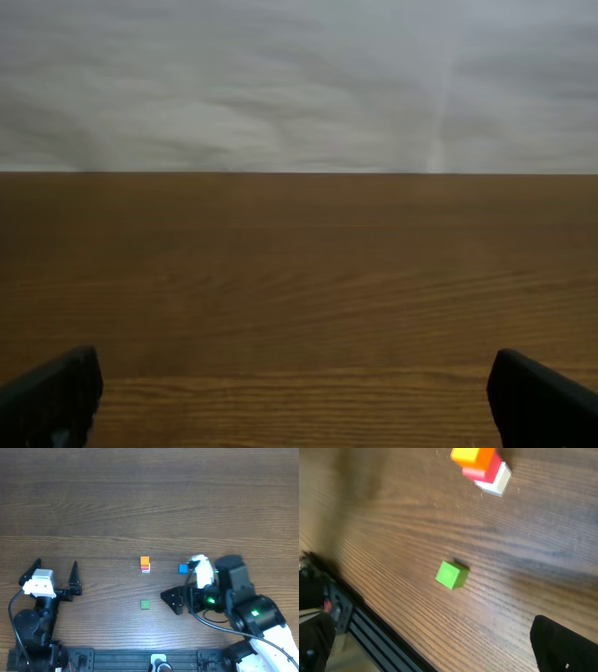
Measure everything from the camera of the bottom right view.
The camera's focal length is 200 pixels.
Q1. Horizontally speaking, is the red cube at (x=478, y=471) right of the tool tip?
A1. Yep.

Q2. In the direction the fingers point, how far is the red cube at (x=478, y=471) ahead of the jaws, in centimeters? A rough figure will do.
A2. 13 centimeters.

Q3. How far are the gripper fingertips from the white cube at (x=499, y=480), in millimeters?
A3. 177 millimeters.

